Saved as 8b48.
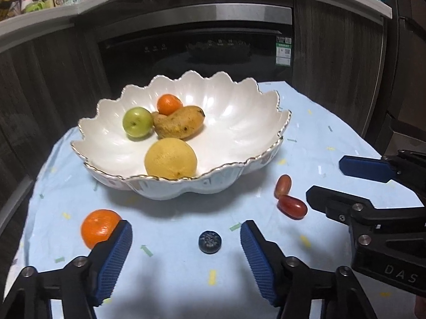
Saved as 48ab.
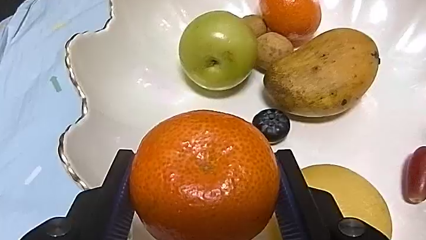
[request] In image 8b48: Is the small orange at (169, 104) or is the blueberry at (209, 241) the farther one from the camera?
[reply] small orange
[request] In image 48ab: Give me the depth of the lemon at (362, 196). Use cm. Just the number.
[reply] 13.2
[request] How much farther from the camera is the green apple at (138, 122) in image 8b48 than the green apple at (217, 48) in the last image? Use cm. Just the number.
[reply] 7.2
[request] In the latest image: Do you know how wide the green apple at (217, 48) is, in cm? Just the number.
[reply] 4.7
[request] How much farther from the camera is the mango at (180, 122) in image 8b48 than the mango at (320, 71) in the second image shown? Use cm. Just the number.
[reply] 6.5
